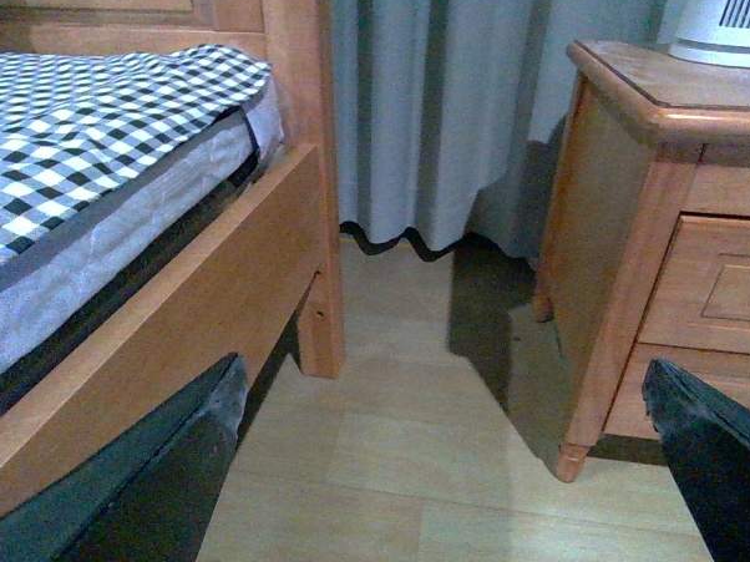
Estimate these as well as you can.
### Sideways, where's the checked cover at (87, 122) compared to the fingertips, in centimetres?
left by 21.1 cm

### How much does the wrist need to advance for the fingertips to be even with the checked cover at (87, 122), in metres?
0.249 m

